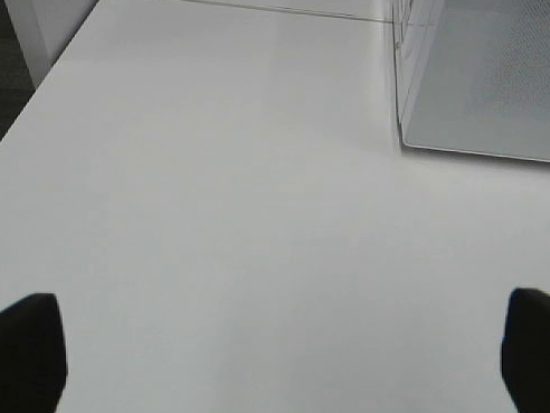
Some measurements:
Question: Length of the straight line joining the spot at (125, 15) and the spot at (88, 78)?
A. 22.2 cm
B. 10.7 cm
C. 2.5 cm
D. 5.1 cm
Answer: B. 10.7 cm

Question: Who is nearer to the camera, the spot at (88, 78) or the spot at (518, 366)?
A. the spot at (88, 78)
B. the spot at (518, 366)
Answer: B. the spot at (518, 366)

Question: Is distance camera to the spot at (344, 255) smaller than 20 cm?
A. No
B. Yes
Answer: A. No

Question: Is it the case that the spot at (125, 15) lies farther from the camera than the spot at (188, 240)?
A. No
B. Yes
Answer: B. Yes

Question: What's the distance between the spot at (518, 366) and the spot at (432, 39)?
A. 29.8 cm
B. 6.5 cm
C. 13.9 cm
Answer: A. 29.8 cm

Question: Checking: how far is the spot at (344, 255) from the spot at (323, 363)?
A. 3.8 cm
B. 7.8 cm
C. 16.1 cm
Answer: B. 7.8 cm

